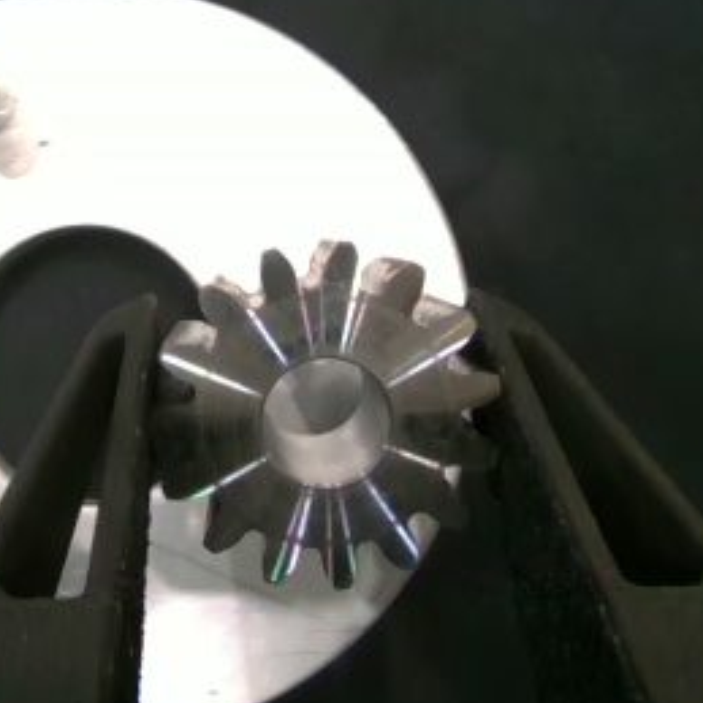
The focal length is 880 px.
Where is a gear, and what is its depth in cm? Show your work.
Position in the image: (340, 460)
Edge pixels: (315, 550), (340, 244)
Apparent size = √((340 - 315)² + (550 - 244)²) = 307 px
Physical size ≈ 3.7 cm
Depth = focal length × physical size / apparent size = 880 × 3.7 / 307 = 10.6 cm
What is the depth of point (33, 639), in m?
0.072
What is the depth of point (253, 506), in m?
0.104
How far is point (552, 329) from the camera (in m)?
0.158
